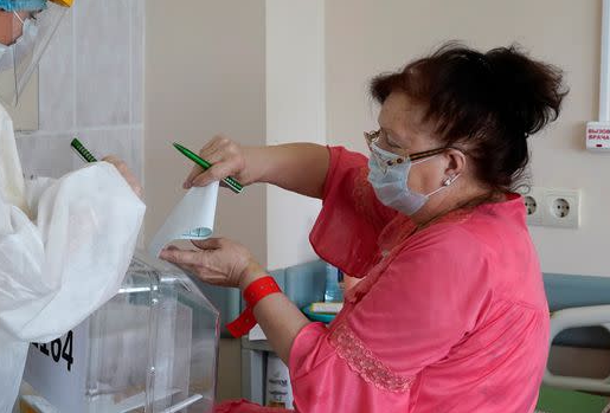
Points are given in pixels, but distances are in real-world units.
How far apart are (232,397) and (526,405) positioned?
1034mm

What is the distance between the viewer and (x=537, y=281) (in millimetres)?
1749

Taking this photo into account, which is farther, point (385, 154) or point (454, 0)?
point (454, 0)

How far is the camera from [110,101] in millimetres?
2571

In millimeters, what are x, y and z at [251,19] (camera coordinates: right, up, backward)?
(-127, 445, -2490)

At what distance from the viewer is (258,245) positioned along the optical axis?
99.5 inches

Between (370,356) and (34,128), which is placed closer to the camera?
(370,356)

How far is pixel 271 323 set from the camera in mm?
1713

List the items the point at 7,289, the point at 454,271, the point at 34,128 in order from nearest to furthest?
1. the point at 7,289
2. the point at 454,271
3. the point at 34,128

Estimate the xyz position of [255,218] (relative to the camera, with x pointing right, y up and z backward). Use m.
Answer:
(-0.12, -0.03, -2.53)

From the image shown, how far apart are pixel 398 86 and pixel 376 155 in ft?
0.41

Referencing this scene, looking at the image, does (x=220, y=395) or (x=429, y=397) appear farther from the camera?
(x=220, y=395)

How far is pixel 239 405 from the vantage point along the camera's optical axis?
6.78ft

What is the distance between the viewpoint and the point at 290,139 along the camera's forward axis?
2.58 m

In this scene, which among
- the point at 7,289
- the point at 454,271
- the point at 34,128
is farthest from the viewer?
the point at 34,128

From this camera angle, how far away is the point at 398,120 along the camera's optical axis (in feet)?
5.77

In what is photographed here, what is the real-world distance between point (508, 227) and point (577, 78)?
0.79 meters

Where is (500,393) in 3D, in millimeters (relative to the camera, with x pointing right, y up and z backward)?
(310, -298, -1692)

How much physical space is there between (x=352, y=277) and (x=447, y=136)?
570 millimetres

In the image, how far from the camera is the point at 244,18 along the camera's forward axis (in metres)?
2.50

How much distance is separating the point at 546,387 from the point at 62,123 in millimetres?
1269

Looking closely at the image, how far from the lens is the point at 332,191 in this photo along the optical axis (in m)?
2.08

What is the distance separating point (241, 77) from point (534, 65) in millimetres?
923
